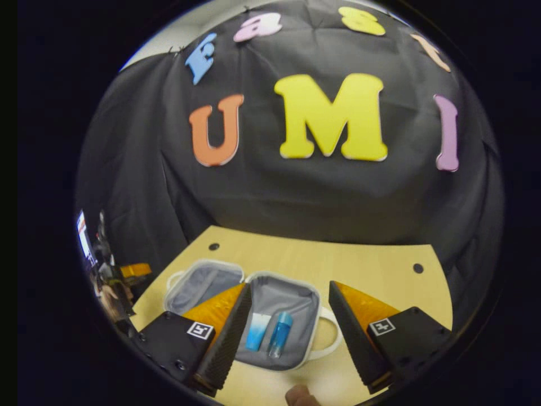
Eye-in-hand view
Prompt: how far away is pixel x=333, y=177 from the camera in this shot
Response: 0.578 meters

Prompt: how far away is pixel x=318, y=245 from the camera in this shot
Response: 0.638 meters

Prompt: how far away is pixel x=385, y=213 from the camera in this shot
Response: 0.565 meters

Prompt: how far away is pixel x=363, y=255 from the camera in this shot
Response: 0.541 meters

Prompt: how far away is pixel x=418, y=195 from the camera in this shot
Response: 0.487 meters

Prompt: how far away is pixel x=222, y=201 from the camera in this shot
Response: 0.763 meters

